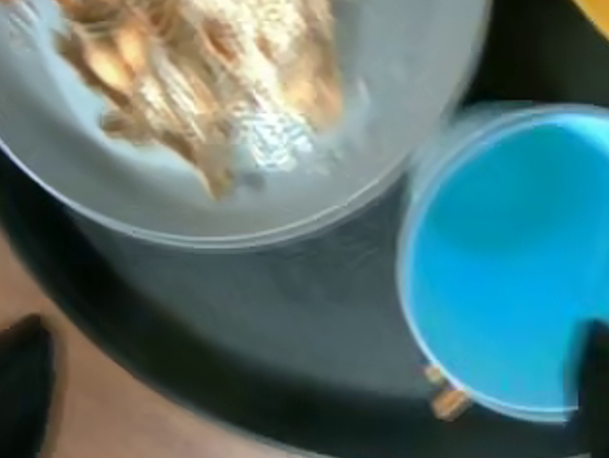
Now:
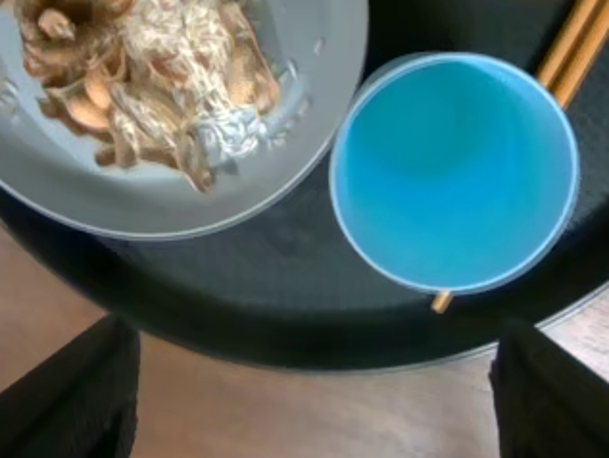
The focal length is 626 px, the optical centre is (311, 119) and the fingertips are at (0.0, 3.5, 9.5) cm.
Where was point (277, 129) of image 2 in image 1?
[324, 154]
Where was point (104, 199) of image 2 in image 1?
[96, 172]
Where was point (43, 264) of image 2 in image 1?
out of view
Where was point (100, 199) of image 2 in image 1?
[92, 170]
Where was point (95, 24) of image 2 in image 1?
out of view
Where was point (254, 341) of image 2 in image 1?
[227, 394]
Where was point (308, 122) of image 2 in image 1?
[362, 154]
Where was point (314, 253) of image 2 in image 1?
[322, 307]
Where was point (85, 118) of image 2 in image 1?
[104, 70]
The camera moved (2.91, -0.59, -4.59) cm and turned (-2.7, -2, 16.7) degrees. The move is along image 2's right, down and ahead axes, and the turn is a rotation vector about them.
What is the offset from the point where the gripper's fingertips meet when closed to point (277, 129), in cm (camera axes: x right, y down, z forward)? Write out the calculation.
Match in image 1: (324, 154)
Lens distortion: small
Corrected for the turn = (324, 154) rotated by (2.7, 2, -16.7) degrees = (351, 117)
Shift in x = 351 - 277 = 74 px
Pixels from centre = 351 - 311 = 40 px
Depth = (focal length × move right - pixels from centre × move ahead) / shift = (626 × 2.91 - 40 × (-4.59)) / 74 = (1821.66 - (-183.6)) / 74 = 2005.26 / 74 = 27.1 cm
Right of the camera = (x - centre x) × depth / focal length = (277 - 311) × 27.1 / 626 = -1.5 cm
Down from the camera = (y - centre y) × depth / focal length = (129 - 119) × 27.1 / 626 = 0.4 cm
From the fingertips = (right, down, depth) - fingertips = (-1.5, 0.4, 27.1) - (0.0, 3.5, 9.5) = (-1.5, -3.1, 17.6) cm
Between the fingers? no
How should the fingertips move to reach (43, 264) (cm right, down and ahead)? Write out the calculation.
Match in image 1: out of view, so can't triangulate
Estimated depth ≈ 27.7 cm
Right of the camera ≈ -12.0 cm
Down from the camera ≈ 6.5 cm
From the fingertips = (right, down, depth) - fingertips = (-12.0, 6.5, 27.7) - (0.0, 3.5, 9.5) = (-12.0, 3.0, 18.2) cm
Between the fingers? no
